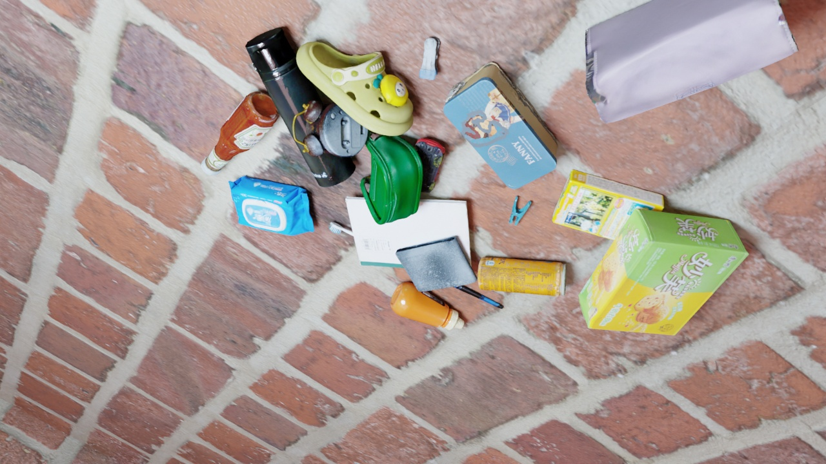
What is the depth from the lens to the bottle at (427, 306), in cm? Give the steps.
Opposite edges: (397, 286), (462, 327)
Real size parallel to the image plane ≈ 15.0 cm
Size in pixels = √((462 − 397)² + (327 − 286)²) = 77 px
Focal length ≈ 590 px
Distance = focal length × real size / size in pixels = 590 × 15.0 / 77 = 114.9 cm
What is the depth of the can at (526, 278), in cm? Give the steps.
Opposite edges: (477, 272), (565, 279)
Real size parallel to the image plane ≈ 15.1 cm
Size in pixels = √((565 − 477)² + (279 − 272)²) = 88 px
Distance = focal length × real size / size in pixels = 590 × 15.1 / 88 = 101.2 cm
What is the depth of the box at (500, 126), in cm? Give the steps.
Opposite edges: (463, 80), (541, 176)
Real size parallel to the image plane ≈ 17.6 cm
Size in pixels = √((541 − 463)² + (176 − 80)²) = 124 px
Distance = focal length × real size / size in pixels = 590 × 17.6 / 124 = 83.7 cm
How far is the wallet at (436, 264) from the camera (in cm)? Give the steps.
Opposite edges: (396, 252), (476, 280)
Real size parallel to the image plane ≈ 14.8 cm
Size in pixels = √((476 − 396)² + (280 − 252)²) = 85 px
Distance = focal length × real size / size in pixels = 590 × 14.8 / 85 = 102.7 cm
